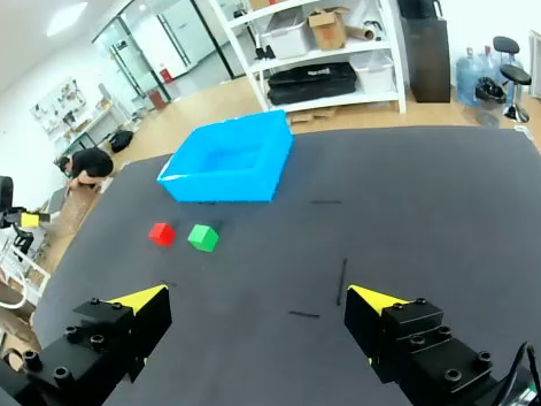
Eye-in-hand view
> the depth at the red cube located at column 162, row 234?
Its depth is about 0.400 m.
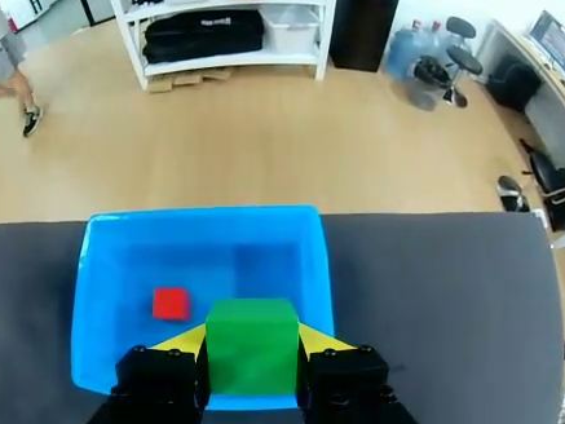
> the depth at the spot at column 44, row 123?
Its depth is about 1.372 m.
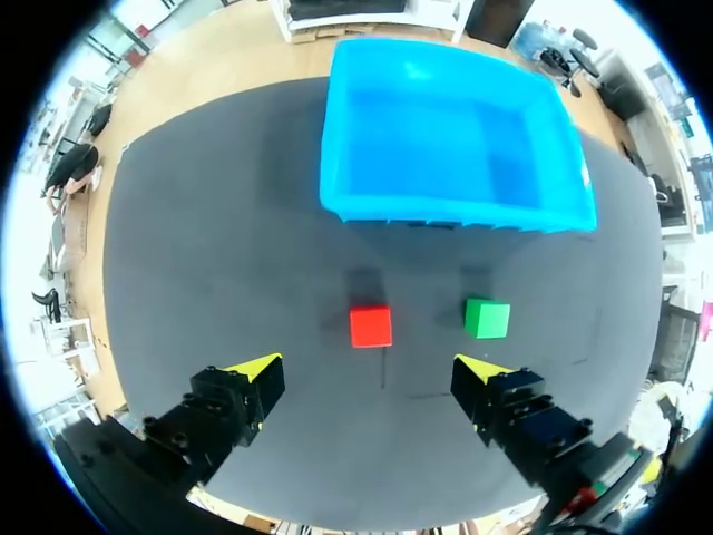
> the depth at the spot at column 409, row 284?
Its depth is about 0.198 m.
